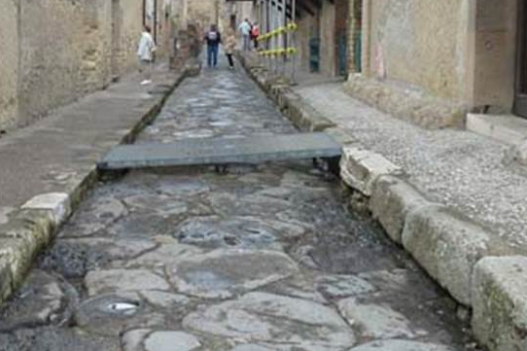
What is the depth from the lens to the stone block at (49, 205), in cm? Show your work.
Opposite edges: (20, 207), (70, 207)
Physical size across the view ≈ 29.7 cm
Apparent size = 70 − 20 = 50 px
Focal length ≈ 810 px
Distance = focal length × physical size ÷ apparent size = 810 × 29.7 ÷ 50 = 481.1 cm
